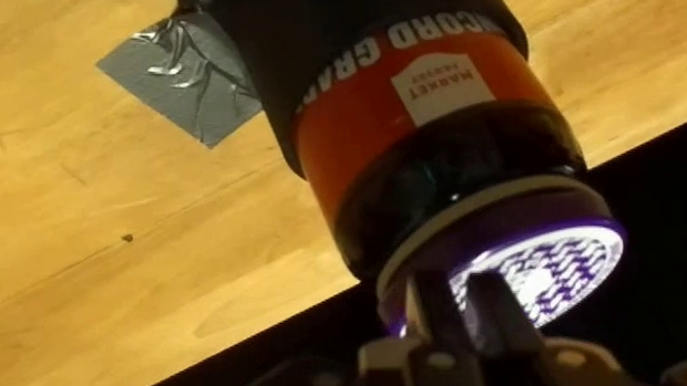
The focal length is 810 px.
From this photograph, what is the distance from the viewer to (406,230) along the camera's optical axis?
19.1 cm

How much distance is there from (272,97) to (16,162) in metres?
0.125

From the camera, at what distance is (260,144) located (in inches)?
13.72

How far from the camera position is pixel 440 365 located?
125mm

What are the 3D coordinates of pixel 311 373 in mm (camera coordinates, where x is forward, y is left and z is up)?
(118, 5, -27)

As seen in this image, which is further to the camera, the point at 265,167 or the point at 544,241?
the point at 265,167

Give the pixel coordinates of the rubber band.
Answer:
(475,206)

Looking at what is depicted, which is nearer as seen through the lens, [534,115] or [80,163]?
[534,115]

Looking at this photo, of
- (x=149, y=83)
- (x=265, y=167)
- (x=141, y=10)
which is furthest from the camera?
(x=265, y=167)

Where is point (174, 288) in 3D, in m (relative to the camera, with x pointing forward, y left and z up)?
(0.417, 0.088, -0.050)

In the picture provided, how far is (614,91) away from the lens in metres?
0.424

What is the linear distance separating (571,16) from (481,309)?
0.236 metres

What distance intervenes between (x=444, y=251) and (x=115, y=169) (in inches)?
7.23

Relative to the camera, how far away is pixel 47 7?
25.1 cm

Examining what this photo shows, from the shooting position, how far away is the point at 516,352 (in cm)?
13.7

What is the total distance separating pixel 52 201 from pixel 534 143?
21.0cm

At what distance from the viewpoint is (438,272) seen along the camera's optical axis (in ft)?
0.545

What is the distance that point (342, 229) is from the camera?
0.676ft
